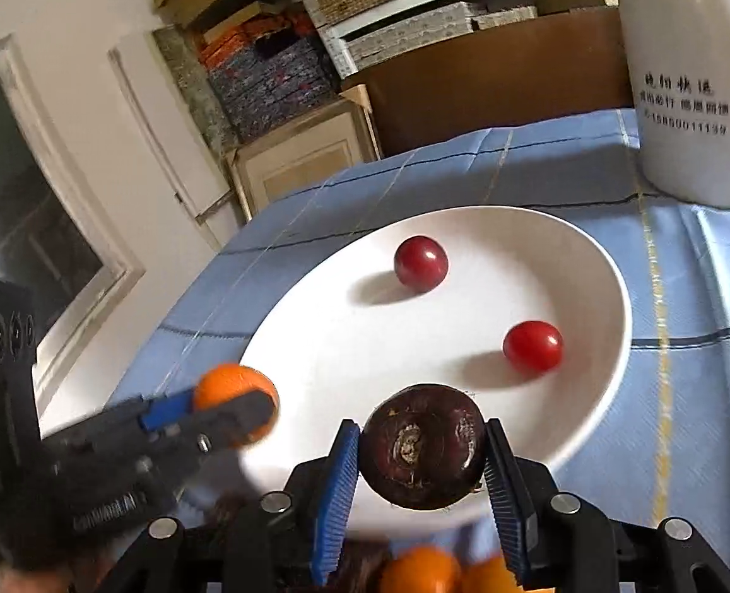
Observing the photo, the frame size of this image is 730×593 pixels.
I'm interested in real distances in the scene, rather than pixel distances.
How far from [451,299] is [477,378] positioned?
3.03 inches

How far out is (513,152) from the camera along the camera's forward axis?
446mm

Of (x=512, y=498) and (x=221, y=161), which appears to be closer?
(x=512, y=498)

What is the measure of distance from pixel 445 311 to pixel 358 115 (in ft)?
3.416

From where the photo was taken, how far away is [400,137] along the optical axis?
116.4cm

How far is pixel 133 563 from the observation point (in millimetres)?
52

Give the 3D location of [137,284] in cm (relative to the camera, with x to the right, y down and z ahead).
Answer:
(-82.4, -5.9, 122.9)

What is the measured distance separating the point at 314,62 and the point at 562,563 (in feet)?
4.796

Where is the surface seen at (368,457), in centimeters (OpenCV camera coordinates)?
(0.0, 4.7, 10.7)

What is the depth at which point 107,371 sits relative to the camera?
108.3cm

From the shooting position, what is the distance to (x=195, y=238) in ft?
4.678

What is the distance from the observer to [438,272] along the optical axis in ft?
0.909

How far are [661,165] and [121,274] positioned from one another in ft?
5.079

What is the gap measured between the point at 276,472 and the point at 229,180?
155.7cm

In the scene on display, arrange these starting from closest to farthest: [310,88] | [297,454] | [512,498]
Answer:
[512,498]
[297,454]
[310,88]

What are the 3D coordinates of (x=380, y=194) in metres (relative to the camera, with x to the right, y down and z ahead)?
(0.019, -0.138, 0.516)

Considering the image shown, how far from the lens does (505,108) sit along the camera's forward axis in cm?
97.0

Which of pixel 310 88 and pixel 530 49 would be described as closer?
pixel 530 49

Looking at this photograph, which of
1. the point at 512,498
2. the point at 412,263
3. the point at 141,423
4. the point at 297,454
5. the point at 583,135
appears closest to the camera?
the point at 512,498

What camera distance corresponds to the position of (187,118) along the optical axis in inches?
52.68

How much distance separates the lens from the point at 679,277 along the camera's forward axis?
7.63 inches

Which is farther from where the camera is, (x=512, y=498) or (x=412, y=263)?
(x=412, y=263)

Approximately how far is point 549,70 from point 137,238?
4.659ft
